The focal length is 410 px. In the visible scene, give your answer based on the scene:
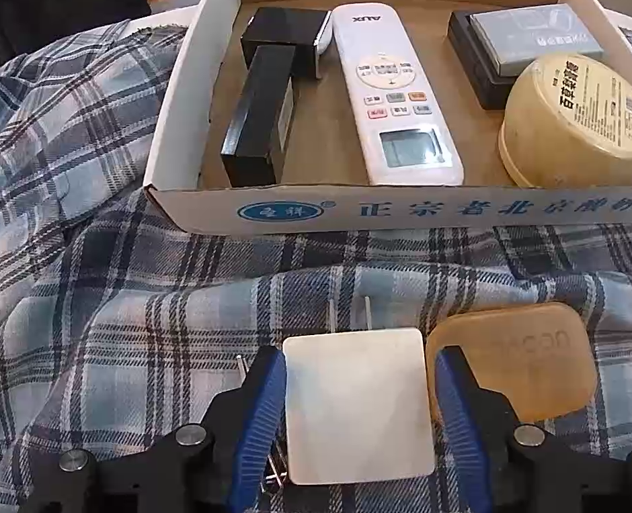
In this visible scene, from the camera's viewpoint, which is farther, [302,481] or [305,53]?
[305,53]

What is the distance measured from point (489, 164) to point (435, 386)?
0.112 metres

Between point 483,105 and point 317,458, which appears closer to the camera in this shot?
point 317,458

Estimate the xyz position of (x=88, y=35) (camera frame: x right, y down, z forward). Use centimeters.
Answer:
(-19.6, -18.1, 27.1)

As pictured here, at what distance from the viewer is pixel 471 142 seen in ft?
0.608

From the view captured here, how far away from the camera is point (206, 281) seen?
0.167 meters

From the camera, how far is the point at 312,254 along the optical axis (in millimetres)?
169

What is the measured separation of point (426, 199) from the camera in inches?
5.52

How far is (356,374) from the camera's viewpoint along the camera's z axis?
0.401 feet

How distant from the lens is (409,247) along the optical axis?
16.7cm

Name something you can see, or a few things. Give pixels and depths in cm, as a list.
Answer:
- cardboard box (417, 210): 15.0 cm
- amber case (524, 361): 12.5 cm
- white charger (358, 405): 11.8 cm

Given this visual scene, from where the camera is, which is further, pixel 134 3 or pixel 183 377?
pixel 134 3

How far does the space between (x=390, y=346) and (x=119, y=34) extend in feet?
1.003

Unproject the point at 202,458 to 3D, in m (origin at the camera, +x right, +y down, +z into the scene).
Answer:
(-0.024, 0.040, 0.073)

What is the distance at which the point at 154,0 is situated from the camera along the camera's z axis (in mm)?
1657

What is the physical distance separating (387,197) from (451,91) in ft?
0.331

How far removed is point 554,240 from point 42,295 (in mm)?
225

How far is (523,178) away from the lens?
16.2 cm
